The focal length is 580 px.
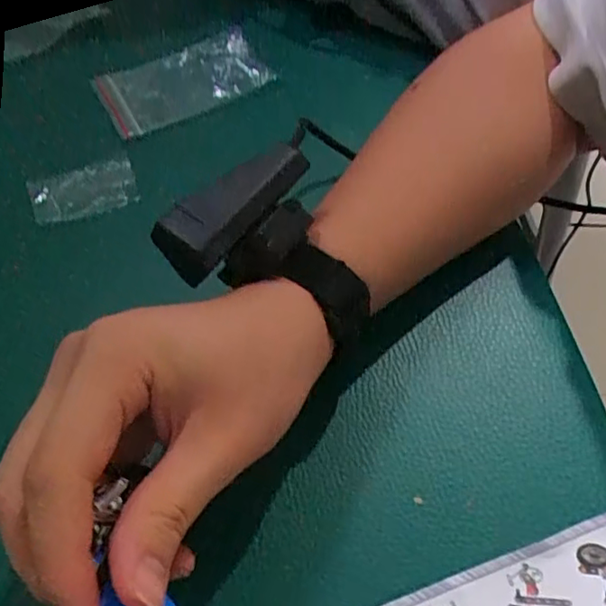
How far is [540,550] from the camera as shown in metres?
0.24

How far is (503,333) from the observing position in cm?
30.8

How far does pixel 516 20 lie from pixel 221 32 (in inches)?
9.11

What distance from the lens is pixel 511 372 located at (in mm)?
298

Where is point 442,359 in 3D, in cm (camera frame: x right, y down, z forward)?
(7.2, 2.9, 30.3)

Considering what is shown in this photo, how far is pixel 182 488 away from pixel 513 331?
196mm

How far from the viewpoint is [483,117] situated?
1.200 ft

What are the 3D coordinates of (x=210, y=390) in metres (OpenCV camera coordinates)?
(-0.032, 0.030, 0.201)

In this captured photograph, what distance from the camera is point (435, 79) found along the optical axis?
325mm

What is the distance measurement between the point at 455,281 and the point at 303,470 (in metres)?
0.13

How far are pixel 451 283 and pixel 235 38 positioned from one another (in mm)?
272

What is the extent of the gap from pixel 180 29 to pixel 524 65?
10.60 inches

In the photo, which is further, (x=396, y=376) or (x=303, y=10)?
(x=303, y=10)

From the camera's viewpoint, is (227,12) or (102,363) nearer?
(102,363)

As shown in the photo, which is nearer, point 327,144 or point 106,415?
point 106,415

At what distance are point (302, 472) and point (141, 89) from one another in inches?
12.10

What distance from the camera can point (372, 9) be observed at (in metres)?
0.44

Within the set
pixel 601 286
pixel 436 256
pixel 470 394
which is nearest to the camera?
pixel 470 394

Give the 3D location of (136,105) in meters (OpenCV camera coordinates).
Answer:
(-0.118, -0.140, 0.415)

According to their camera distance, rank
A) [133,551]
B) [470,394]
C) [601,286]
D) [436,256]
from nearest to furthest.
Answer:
1. [133,551]
2. [470,394]
3. [436,256]
4. [601,286]

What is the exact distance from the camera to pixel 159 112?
0.41 meters

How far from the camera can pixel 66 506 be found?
16.6cm

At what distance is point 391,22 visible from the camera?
44.3 cm
